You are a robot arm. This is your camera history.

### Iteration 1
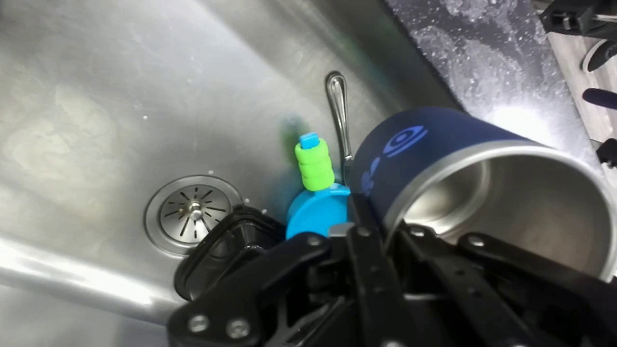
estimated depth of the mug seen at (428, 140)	0.139m
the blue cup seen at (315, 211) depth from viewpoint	0.444m

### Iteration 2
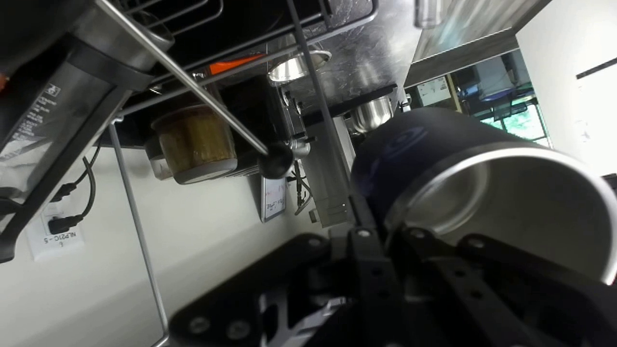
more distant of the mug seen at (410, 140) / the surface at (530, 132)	The surface at (530, 132)
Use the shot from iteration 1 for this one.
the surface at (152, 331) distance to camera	0.435m
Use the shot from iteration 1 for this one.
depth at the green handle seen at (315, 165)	0.377m
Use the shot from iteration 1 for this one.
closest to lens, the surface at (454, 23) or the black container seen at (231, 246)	The surface at (454, 23)
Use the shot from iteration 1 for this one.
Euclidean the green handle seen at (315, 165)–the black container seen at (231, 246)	0.139m
